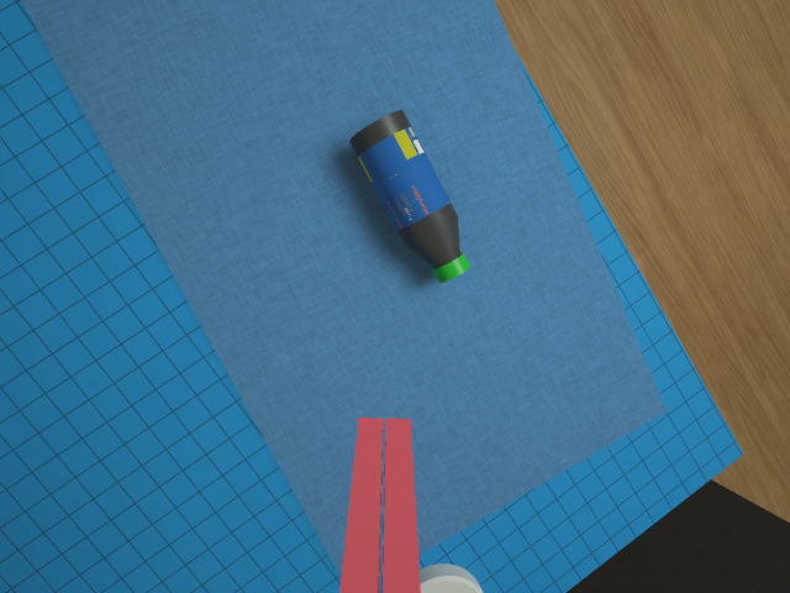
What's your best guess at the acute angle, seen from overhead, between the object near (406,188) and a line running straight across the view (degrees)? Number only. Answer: 61
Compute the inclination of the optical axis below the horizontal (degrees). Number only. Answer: 80
